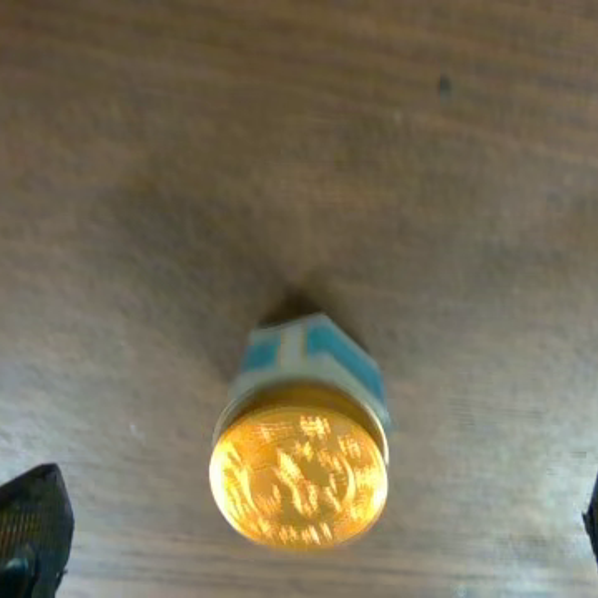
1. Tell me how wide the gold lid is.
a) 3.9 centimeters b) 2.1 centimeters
a
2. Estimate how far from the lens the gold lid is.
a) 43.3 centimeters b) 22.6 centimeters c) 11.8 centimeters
c
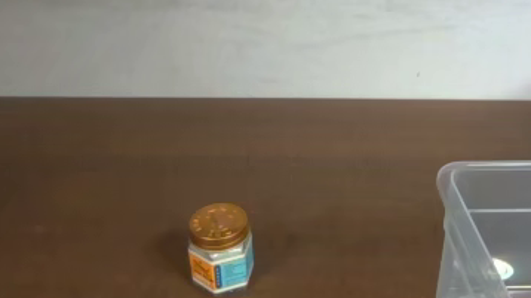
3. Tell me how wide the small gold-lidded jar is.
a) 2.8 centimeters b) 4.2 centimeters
b
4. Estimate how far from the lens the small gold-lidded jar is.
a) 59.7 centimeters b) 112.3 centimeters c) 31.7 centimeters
c
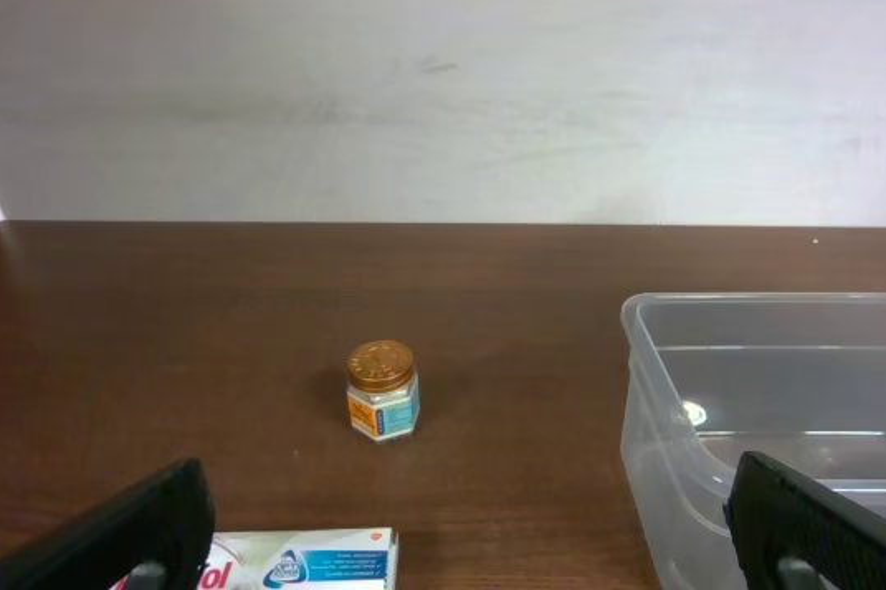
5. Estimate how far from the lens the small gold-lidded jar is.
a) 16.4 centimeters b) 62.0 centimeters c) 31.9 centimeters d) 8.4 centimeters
c
